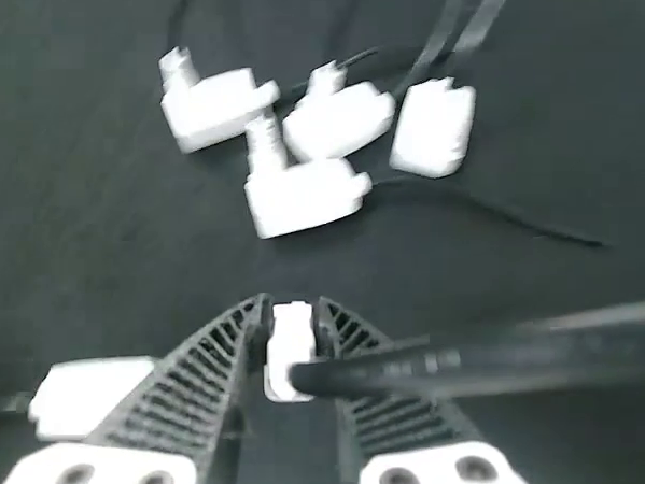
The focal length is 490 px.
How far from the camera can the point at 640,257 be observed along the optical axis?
24.8cm

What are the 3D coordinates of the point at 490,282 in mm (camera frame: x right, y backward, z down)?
(83, -245, 20)

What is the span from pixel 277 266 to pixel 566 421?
152 millimetres

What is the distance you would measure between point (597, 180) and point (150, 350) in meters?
0.246

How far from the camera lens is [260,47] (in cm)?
29.2

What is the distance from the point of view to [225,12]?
30.1cm

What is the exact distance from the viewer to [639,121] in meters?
0.274

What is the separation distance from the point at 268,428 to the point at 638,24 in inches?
12.45

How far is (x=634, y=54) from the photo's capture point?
11.37 inches

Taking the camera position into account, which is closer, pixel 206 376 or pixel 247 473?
pixel 206 376

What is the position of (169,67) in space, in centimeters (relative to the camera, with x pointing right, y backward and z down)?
(-8.1, -25.8, -9.3)

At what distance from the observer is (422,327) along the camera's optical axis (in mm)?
238

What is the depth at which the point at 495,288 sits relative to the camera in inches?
9.58

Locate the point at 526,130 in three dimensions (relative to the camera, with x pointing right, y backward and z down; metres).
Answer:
(0.113, -0.271, -0.062)

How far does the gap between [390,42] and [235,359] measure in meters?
0.245

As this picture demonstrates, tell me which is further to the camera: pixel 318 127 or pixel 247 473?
pixel 318 127

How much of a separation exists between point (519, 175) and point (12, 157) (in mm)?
278

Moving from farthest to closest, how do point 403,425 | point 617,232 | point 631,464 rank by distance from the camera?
1. point 617,232
2. point 631,464
3. point 403,425

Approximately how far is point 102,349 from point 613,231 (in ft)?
0.858

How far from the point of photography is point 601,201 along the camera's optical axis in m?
0.258

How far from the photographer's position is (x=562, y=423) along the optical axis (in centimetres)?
22.4

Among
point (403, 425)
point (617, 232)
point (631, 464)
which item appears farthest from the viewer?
point (617, 232)

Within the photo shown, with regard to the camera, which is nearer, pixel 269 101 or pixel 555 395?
pixel 555 395
